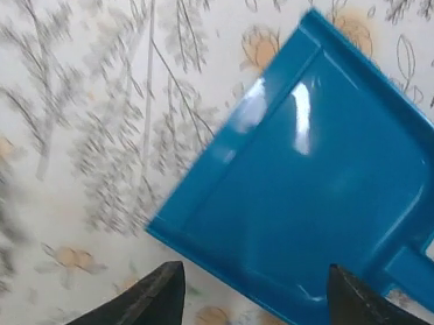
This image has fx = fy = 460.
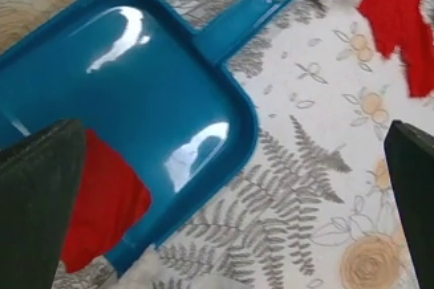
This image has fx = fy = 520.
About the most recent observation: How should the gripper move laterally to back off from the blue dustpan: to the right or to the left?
right
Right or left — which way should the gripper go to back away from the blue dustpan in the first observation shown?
left
